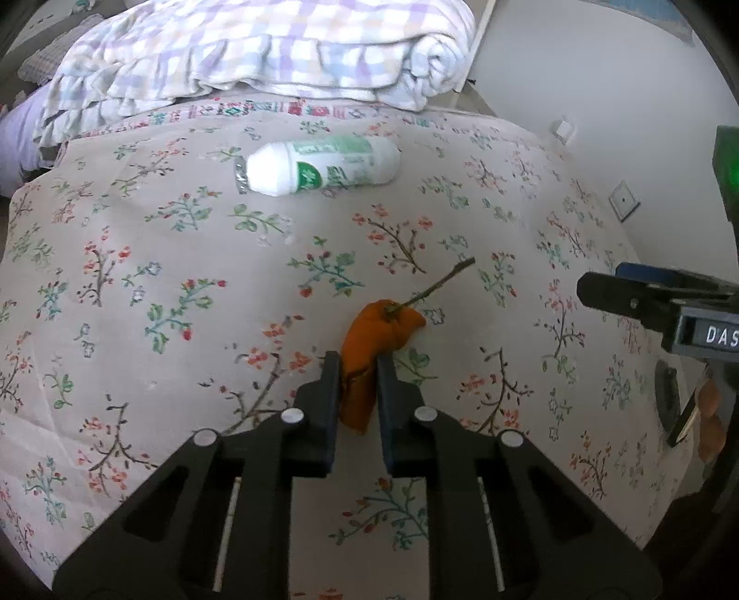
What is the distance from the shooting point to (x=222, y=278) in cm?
14.4

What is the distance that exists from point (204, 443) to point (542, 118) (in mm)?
1397

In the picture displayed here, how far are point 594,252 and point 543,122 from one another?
106.5cm

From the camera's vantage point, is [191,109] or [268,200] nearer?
[268,200]

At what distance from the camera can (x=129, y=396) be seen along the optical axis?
0.323 feet

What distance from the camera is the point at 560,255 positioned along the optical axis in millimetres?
210

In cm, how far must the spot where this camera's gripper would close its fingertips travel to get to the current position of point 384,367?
2.7

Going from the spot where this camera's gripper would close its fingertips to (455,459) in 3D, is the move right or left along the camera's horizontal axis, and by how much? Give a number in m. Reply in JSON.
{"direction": "right", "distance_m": 0.024}

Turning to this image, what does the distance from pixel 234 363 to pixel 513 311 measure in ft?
0.55

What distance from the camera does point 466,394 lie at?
132mm

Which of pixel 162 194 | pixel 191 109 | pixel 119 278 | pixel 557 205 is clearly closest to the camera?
pixel 119 278

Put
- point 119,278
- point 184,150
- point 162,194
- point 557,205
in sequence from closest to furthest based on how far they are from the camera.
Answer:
point 119,278 → point 162,194 → point 184,150 → point 557,205

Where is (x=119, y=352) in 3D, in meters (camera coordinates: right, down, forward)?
(-0.126, 0.033, 0.108)

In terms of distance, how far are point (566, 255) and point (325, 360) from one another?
0.24 meters

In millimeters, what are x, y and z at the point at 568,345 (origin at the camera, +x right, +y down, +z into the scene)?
(151, 40, 160)

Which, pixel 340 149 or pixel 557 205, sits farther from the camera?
pixel 557 205

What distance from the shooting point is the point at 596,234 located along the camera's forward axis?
25.2 centimetres

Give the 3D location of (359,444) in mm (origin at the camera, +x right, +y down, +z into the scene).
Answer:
(0, 68, 113)

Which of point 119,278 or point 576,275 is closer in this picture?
point 119,278

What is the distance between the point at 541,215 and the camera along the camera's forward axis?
0.778 ft

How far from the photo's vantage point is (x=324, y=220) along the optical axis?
180 mm

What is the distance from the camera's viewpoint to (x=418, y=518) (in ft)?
0.32

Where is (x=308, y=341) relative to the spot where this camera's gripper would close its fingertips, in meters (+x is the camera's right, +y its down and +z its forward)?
(-0.024, -0.010, 0.005)

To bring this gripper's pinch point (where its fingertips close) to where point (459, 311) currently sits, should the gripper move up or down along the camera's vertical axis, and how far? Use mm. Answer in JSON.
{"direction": "up", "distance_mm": 23}

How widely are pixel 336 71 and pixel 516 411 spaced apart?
319 mm

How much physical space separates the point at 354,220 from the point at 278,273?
0.06 m

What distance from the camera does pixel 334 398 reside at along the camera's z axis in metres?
0.09
